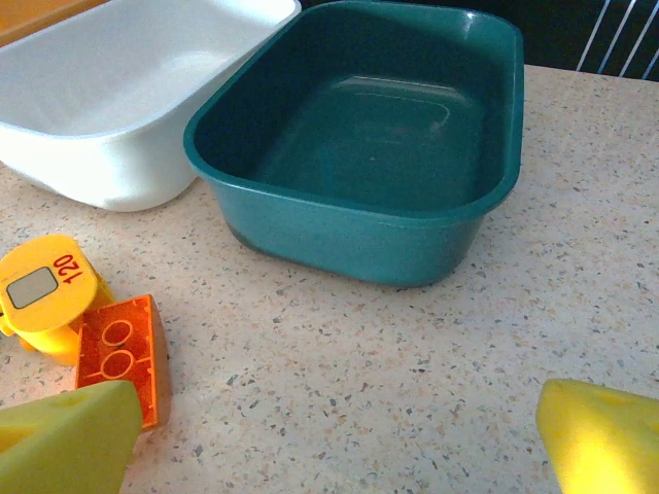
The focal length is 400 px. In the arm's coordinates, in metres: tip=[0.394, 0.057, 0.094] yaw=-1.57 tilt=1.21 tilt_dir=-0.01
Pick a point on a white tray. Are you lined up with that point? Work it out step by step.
White tray: at (104, 87)
Where the gripper would land if lowered vertically: (336, 489)
Error right in the image ≈ -0.192 m
Error up in the image ≈ 0.294 m
Image right, in the arm's axes = (cos(yaw), sin(yaw)) = (cos(-1.57), sin(-1.57)) = (0.001, -1.000)
Image up, in the arm's axes = (-sin(yaw), cos(yaw)) = (1.000, 0.001)
Move = error right × image right + error up × image up = -0.192 × (0.001, -1.000) + 0.294 × (1.000, 0.001) = (0.294, 0.192) m
New position = tip + move = (0.394, 0.057) + (0.294, 0.192) = (0.688, 0.249) m
Distance to move = √(0.294² + 0.192²) = 0.351 m
Lined up (within 0.02 m)? 0.351 ≥ 0.02, so no
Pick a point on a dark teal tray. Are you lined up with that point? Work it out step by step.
Dark teal tray: at (357, 149)
Where the gripper would land if lowered vertically: (336, 489)
Error right in the image ≈ 0.019 m
Error up in the image ≈ 0.216 m
Image right, in the arm's axes = (cos(yaw), sin(yaw)) = (cos(-1.57), sin(-1.57)) = (0.001, -1.000)
Image up, in the arm's axes = (-sin(yaw), cos(yaw)) = (1.000, 0.001)
Move = error right × image right + error up × image up = 0.019 × (0.001, -1.000) + 0.216 × (1.000, 0.001) = (0.216, -0.019) m
New position = tip + move = (0.394, 0.057) + (0.216, -0.019) = (0.610, 0.038) m
Distance to move = √(0.216² + (-0.019)²) = 0.217 m
Lined up (within 0.02 m)? 0.217 ≥ 0.02, so no
